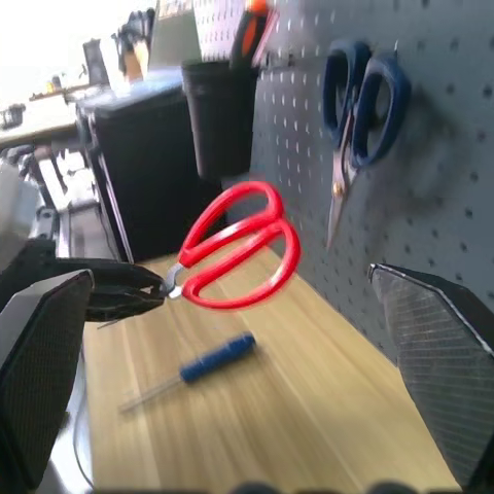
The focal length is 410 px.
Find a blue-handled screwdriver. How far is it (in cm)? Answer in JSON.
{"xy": [242, 345], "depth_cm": 42.4}
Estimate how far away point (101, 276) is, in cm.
30.8
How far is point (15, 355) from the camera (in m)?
0.07
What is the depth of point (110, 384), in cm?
44.1
